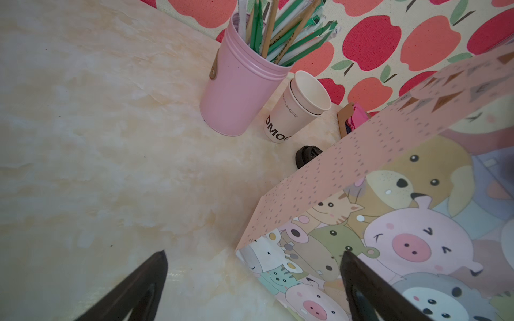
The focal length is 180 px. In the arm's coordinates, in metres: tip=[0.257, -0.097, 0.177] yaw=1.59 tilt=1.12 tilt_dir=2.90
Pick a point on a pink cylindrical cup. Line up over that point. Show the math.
Pink cylindrical cup: pixel (243, 85)
Going straight down, the gripper lands at: (186, 275)
Gap right in the picture ≈ 0.018 m
Gap up in the picture ≈ 0.214 m
Picture right, in the arm's axes = (cos(yaw), sin(yaw)) = (cos(1.59), sin(1.59)) = (-0.019, 1.000)
Picture up, in the arm's axes = (-sin(yaw), cos(yaw)) = (-1.000, -0.019)
Move = gap right × picture right + gap up × picture up = 0.018 × (-0.019, 1.000) + 0.214 × (-1.000, -0.019) = (-0.214, 0.014) m
New position = tip + move = (0.257, -0.097) + (-0.214, 0.014) = (0.043, -0.083) m
Length of the move = √((-0.214)² + 0.014²) = 0.214 m
Already lined up (within 0.02 m)? 0.214 ≥ 0.02, so no
